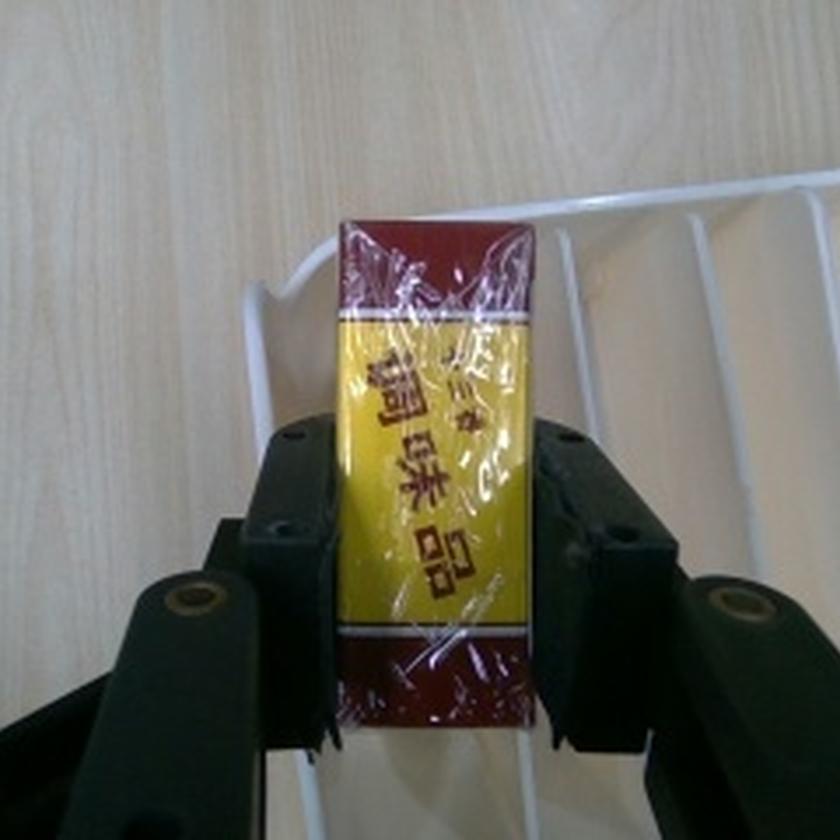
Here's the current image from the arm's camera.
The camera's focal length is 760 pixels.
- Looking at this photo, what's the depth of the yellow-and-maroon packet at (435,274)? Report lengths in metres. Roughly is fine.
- 0.09 m
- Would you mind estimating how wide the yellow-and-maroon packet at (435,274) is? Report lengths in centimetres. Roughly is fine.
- 2 cm
